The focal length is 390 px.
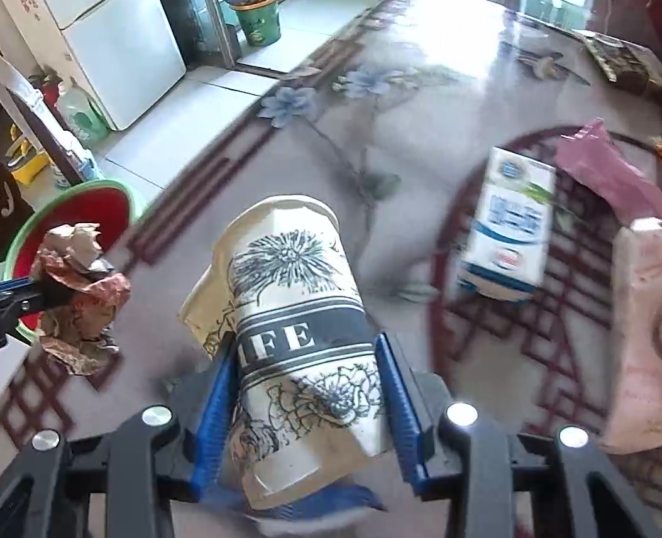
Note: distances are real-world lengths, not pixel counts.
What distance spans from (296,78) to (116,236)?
0.364m

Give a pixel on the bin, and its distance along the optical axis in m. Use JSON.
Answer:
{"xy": [85, 207], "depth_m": 0.486}

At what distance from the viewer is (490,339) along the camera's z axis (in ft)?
0.816

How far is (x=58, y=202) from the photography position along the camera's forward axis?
46.1cm

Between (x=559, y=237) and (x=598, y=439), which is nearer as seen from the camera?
(x=598, y=439)

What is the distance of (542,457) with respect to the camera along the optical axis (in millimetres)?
69

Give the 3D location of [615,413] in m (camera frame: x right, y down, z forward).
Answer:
(0.186, 0.098, 0.190)

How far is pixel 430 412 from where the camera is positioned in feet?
0.270

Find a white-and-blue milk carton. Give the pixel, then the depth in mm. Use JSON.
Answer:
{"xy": [508, 226], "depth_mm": 244}

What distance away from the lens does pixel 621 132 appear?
33.1 cm

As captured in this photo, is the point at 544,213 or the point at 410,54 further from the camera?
the point at 410,54

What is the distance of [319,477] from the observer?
9.0 centimetres

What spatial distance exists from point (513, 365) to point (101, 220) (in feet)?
1.840

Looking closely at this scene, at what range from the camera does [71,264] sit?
18.5 cm

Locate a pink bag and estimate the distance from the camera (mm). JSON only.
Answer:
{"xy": [620, 176], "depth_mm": 254}

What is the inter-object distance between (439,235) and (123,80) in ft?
5.557

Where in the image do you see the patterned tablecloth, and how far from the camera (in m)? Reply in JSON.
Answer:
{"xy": [374, 133], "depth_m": 0.346}

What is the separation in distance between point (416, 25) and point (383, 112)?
0.669 ft

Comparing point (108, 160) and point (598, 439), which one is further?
point (108, 160)

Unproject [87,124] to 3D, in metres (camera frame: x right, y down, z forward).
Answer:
(-1.122, -0.658, 1.439)

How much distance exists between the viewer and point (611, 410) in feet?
0.696
